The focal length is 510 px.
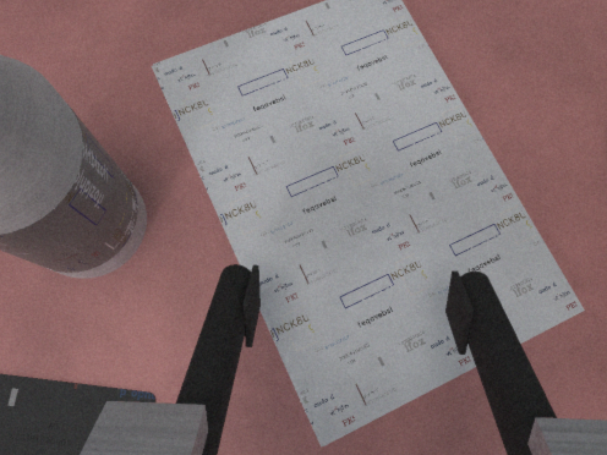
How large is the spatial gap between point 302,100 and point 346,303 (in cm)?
8.9

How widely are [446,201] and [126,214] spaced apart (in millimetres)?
127

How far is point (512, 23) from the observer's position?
0.823 feet

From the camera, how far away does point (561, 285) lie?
0.683 feet

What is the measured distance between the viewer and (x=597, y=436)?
0.331 feet

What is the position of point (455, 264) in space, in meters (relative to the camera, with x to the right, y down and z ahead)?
(0.062, 0.015, 0.208)

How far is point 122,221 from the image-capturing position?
0.187m

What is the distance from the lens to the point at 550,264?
0.210m

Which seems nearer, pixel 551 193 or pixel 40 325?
pixel 40 325

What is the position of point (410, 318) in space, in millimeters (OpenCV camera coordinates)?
(42, 36, 202)

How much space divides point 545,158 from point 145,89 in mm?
184

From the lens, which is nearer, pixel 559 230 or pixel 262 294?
pixel 262 294

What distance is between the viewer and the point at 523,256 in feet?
0.691

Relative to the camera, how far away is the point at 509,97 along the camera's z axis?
0.241 m

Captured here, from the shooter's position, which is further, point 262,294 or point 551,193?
point 551,193

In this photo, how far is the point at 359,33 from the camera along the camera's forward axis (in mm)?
233

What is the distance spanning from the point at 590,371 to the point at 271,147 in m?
0.161

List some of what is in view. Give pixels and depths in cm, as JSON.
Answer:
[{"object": "bottle", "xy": [56, 181], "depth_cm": 13.5}, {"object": "card", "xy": [48, 416], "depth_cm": 19.5}, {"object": "book", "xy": [356, 201], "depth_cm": 21.3}]
